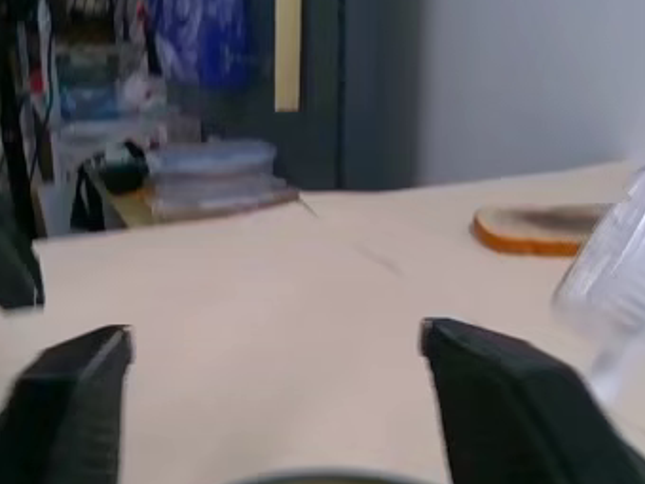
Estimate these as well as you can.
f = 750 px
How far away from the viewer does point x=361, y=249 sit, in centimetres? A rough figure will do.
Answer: 64 centimetres
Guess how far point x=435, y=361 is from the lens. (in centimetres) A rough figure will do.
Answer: 10 centimetres
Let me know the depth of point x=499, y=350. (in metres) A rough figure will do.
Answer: 0.08 metres
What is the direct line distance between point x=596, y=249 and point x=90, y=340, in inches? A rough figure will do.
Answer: 5 inches
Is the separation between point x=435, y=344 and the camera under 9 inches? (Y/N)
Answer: Y
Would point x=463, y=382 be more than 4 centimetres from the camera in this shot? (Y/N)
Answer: Y
